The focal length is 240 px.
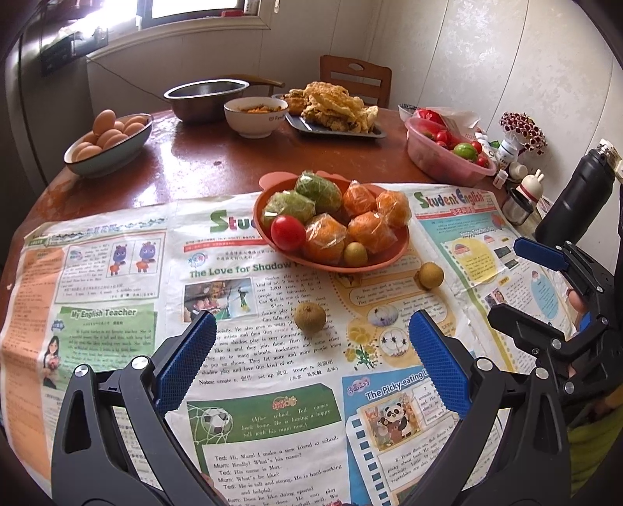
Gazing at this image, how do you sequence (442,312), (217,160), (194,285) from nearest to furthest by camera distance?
(194,285)
(442,312)
(217,160)

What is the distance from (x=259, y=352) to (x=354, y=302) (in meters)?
0.091

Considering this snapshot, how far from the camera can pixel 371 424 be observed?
5.32 inches

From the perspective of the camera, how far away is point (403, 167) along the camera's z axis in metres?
0.400

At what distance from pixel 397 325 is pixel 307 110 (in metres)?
0.449

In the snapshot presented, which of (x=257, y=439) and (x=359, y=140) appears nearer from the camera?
(x=257, y=439)

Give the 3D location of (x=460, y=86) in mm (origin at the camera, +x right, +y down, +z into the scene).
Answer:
(636, -694, 695)

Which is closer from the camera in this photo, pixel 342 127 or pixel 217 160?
pixel 217 160

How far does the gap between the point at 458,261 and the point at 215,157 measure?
372 mm

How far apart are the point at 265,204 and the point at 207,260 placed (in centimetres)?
8.0

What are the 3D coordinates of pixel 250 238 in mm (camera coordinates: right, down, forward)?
(-59, -10, 229)

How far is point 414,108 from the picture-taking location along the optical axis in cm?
60.6

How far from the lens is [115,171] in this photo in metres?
0.281

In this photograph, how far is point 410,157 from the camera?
422 millimetres

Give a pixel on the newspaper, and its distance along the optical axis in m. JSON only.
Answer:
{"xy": [116, 272], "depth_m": 0.176}

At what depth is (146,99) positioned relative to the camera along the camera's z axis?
77.5 cm

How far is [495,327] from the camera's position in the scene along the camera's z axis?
0.352 feet

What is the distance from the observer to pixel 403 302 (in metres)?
0.209
